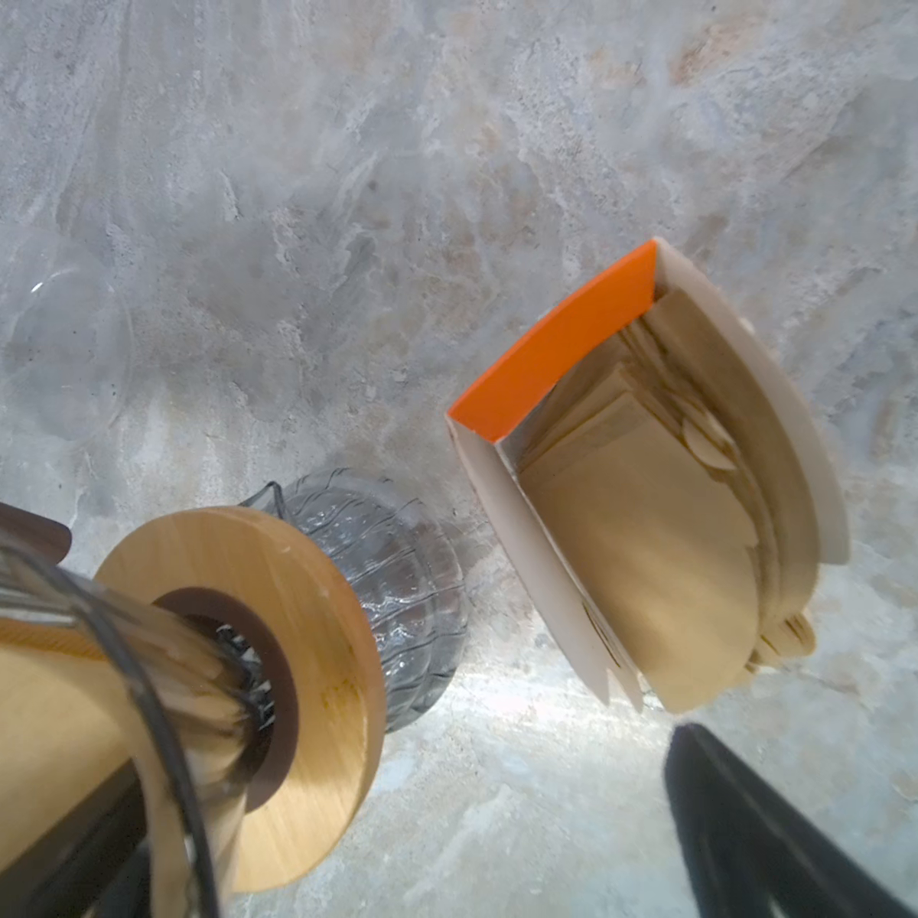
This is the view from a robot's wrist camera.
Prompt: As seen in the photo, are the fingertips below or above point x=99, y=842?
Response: above

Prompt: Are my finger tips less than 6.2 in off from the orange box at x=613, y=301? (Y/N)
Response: Y

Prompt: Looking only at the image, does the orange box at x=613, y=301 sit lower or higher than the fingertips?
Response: higher

